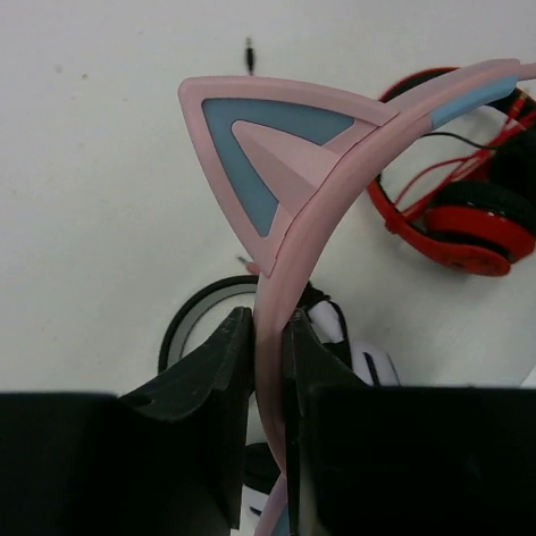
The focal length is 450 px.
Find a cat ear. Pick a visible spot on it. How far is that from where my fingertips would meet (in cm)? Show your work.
Where the fingertips would meet: at (267, 318), depth ≈ 14.9 cm
Cat ear: at (270, 137), depth ≈ 11.0 cm
Ahead = object depth − fingertip depth = 11.0 − 14.9 = -3.9 cm
Right of the fingertips ≈ 0.2 cm
Down from the fingertips ≈ -4.9 cm
Total distance = √(ahead² + right² + down²) = √((-3.9)² + 0.2² + (-4.9)²) = 6.3 cm
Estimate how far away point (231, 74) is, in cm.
42.2
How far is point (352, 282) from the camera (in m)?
0.390
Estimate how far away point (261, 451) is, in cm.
30.2
